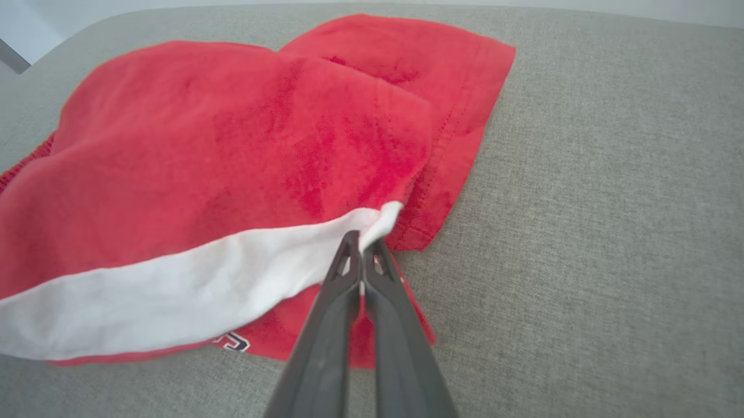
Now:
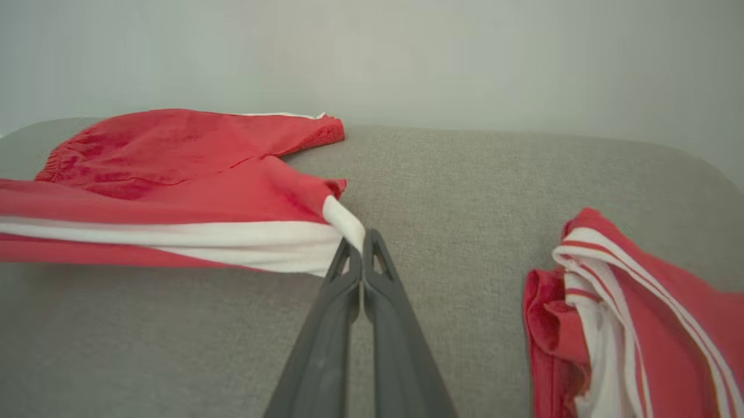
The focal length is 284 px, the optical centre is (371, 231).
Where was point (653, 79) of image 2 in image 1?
out of view
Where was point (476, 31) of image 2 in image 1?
out of view
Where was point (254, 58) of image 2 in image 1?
out of view
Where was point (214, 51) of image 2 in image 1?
out of view
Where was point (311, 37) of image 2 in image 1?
out of view
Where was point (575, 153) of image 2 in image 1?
out of view
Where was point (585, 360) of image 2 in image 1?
out of view
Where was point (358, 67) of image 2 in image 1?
out of view
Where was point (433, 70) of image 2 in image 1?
out of view
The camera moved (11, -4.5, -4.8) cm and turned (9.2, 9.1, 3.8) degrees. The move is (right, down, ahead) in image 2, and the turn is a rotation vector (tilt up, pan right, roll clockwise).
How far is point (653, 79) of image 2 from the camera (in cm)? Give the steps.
Match in image 1: out of view, so can't triangulate
Depth ≈ 36.0 cm
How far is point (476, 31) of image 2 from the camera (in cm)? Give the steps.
Match in image 1: out of view, so can't triangulate
Depth ≈ 36.8 cm
